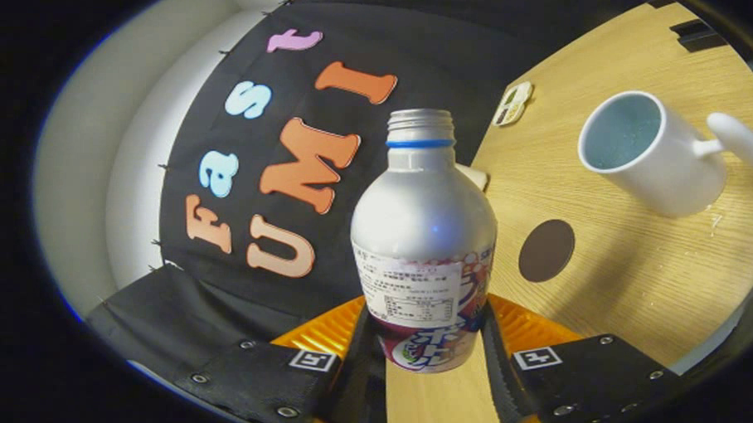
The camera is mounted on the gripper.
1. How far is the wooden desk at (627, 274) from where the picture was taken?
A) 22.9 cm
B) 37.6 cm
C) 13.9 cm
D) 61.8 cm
C) 13.9 cm
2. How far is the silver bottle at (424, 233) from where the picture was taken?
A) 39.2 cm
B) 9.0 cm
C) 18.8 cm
B) 9.0 cm
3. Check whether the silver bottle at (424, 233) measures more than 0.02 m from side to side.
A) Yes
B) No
A) Yes
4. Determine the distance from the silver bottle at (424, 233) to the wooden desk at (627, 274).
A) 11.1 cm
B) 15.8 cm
B) 15.8 cm
